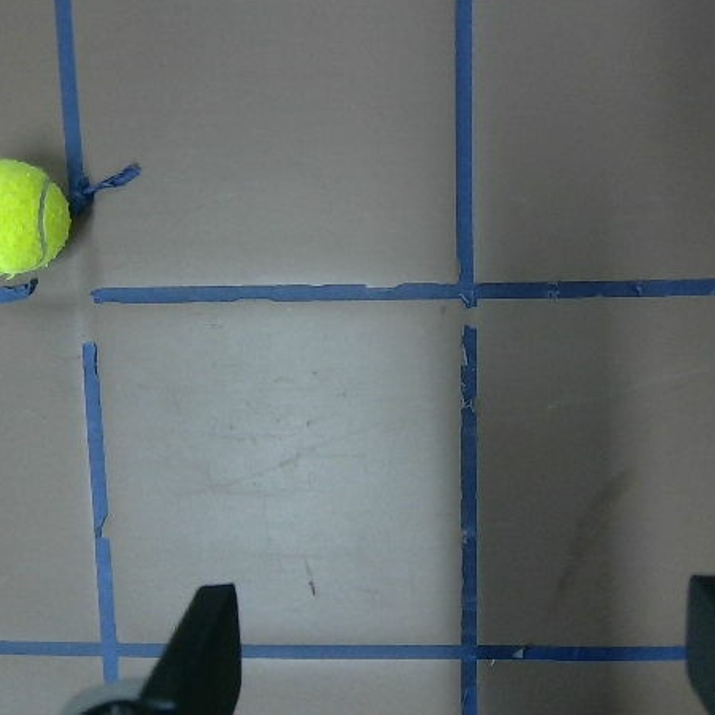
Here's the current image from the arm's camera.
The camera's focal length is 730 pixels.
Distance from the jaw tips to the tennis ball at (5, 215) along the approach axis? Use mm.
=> 253 mm.
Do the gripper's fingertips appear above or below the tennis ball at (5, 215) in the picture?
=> Below.
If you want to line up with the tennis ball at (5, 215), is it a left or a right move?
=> Left.
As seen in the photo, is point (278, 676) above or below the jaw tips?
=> Below.
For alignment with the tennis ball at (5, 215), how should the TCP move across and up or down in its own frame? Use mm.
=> 229 mm to the left, then 98 mm up.
